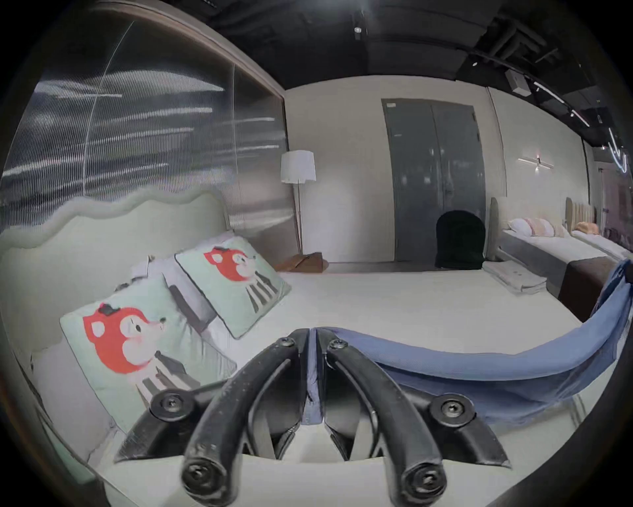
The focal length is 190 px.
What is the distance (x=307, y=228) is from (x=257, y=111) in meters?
1.688

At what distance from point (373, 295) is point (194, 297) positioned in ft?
2.490

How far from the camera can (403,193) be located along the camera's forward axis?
2229 millimetres

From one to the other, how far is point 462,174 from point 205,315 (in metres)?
3.057

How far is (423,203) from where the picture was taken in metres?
2.196

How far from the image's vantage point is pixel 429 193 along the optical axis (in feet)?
7.010

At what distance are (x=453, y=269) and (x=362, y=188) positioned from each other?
5.068ft

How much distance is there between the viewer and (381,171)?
2212 mm

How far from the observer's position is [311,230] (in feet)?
8.779

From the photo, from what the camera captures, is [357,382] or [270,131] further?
[270,131]

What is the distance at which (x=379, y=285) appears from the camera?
88.0 centimetres

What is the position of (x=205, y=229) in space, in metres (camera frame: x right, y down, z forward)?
(-0.673, -0.144, 1.001)

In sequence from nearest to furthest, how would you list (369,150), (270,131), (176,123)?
(176,123), (270,131), (369,150)

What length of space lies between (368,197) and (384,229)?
483mm

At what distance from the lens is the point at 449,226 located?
1434mm

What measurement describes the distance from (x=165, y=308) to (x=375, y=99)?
9.755ft

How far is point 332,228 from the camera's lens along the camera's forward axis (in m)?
2.592

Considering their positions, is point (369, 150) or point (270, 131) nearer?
point (270, 131)

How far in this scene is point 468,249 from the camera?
1.316 metres

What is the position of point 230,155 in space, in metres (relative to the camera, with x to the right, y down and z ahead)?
(-0.719, -0.803, 1.312)

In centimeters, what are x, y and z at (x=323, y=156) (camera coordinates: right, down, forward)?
(8.6, -131.4, 233.1)

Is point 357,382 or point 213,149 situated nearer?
point 357,382

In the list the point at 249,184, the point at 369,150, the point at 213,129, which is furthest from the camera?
the point at 369,150
